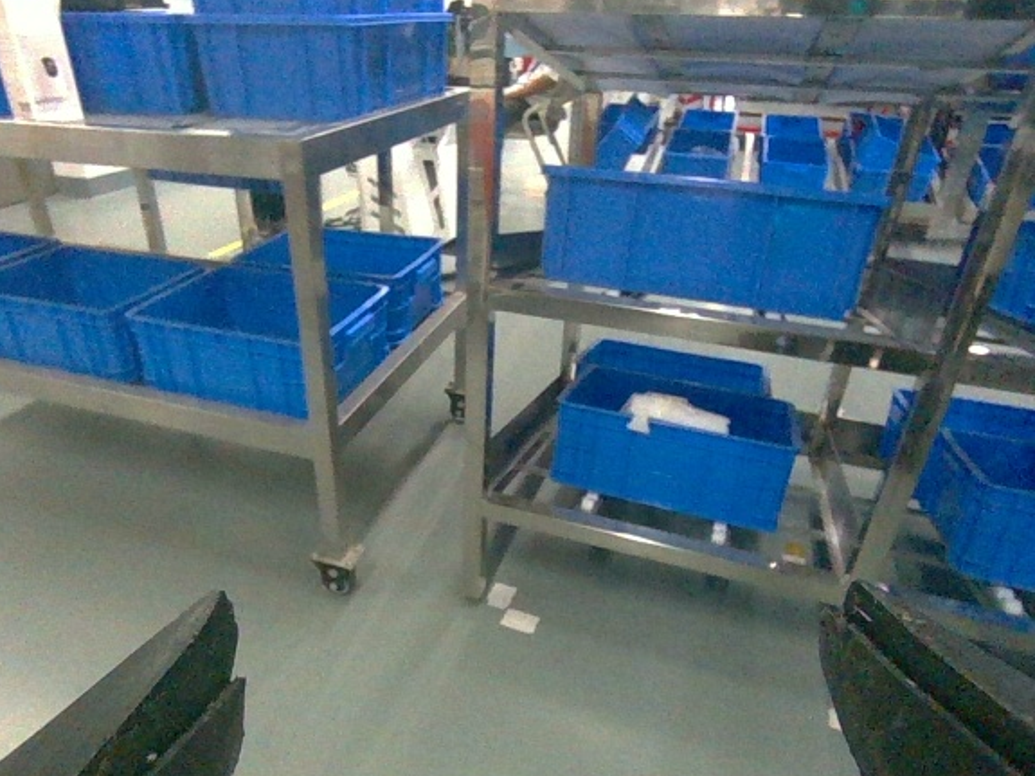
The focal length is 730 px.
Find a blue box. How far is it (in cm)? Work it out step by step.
Position in the image: (724, 479)
Edges: (558, 423), (791, 470)
Size in the image = sqrt((791 - 558)^2 + (470 - 423)^2) = 238 px
Physical size: about 41.1 cm
Distance = focal length * physical size / size in the image = 730 * 41.1 / 238 = 126.1 cm
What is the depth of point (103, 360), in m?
1.477
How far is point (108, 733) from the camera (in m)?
0.071
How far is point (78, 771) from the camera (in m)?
0.067
